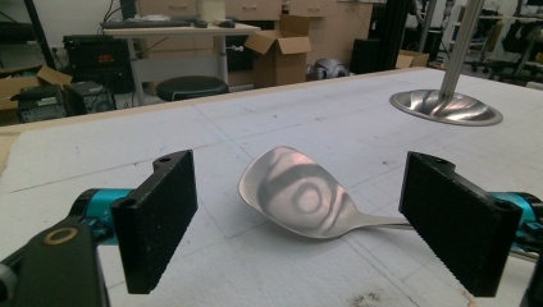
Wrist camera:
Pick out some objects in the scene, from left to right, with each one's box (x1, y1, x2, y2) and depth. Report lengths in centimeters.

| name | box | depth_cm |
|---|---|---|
| white desk | [0, 69, 543, 307] | 16.6 |
| white desk | [104, 23, 260, 105] | 172.7 |
| black round stool | [156, 75, 229, 101] | 116.6 |
| brown cardboard box | [245, 15, 311, 88] | 217.5 |
| wooden drawer cabinet | [307, 3, 373, 67] | 299.1 |
| round metal stand | [391, 0, 503, 127] | 39.7 |
| brown cardboard box | [396, 50, 429, 68] | 239.9 |
| black office chair | [490, 20, 543, 83] | 312.3 |

